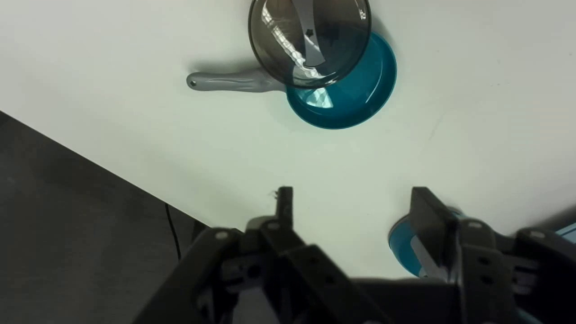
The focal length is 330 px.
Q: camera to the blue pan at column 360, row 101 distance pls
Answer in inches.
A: 15.1 inches
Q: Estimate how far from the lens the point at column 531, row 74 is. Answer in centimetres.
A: 39.0 centimetres
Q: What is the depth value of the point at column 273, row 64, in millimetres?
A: 327 millimetres
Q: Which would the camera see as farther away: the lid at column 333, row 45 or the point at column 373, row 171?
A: The point at column 373, row 171
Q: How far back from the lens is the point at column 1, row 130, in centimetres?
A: 92.0 centimetres
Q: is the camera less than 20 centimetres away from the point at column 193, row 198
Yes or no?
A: No
